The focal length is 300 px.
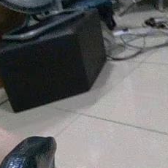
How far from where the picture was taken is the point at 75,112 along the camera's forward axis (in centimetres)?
120.3

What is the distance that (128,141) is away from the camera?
0.98m

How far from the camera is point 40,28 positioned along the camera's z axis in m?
1.23

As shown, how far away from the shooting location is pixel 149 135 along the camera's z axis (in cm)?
98.2

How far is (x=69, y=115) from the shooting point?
46.70 inches

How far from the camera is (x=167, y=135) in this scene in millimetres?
965

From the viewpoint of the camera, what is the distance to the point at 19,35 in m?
1.21
